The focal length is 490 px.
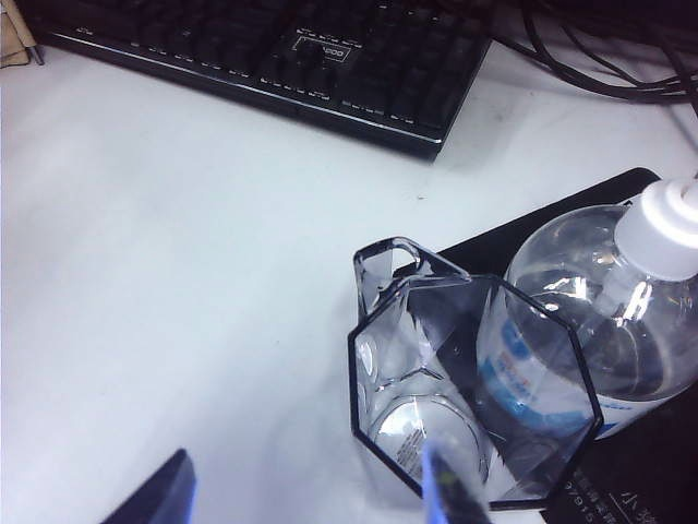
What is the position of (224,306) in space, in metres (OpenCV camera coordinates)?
(-0.075, 0.026, 0.285)

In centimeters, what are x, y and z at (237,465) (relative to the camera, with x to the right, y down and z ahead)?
(-5.6, 9.8, 23.8)

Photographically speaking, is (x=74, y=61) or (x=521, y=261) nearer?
(x=521, y=261)

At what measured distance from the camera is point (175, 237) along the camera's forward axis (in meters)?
0.31

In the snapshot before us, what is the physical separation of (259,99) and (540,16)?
273 mm

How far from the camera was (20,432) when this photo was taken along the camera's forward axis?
0.24m

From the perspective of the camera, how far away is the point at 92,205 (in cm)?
32.5

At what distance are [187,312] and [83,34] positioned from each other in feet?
0.86

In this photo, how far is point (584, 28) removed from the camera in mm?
440

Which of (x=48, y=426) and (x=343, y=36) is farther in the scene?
(x=343, y=36)

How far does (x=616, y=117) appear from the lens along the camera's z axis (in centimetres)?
38.3

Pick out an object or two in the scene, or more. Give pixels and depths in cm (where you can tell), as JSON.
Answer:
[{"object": "black mat", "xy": [644, 469], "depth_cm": 23.9}, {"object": "transparent plastic cup", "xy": [473, 393]}, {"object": "bottle", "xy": [611, 316], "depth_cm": 18.5}]

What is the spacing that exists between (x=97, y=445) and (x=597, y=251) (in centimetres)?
24.1

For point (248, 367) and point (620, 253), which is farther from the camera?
point (248, 367)

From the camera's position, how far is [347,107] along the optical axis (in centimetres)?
33.8

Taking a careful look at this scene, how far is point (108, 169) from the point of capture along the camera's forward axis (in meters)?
0.34

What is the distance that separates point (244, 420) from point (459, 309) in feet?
0.40

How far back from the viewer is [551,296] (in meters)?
0.20
